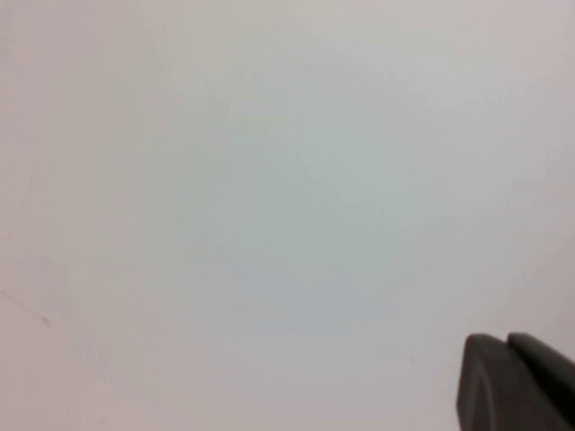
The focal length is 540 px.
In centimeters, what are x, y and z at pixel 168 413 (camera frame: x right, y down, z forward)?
(-11.2, 19.1, 54.5)

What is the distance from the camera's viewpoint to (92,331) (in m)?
0.511

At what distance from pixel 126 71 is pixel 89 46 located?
1.36 inches

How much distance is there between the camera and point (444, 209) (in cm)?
52.0

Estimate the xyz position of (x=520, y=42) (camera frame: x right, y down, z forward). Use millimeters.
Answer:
(213, -160, 485)

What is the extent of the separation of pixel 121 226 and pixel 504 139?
360 mm

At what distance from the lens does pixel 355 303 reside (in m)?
0.537

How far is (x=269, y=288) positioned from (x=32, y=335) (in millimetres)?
223

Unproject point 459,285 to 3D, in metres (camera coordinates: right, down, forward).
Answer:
(0.179, 0.064, 0.546)

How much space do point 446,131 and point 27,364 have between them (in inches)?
17.54

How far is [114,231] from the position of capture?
1.605 feet

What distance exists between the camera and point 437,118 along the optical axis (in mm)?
495

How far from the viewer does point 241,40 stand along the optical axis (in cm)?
46.2

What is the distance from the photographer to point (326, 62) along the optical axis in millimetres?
472

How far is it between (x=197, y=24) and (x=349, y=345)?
335mm

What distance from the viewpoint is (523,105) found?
0.501 meters

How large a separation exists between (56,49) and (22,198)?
0.428 ft

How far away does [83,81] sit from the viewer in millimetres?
460
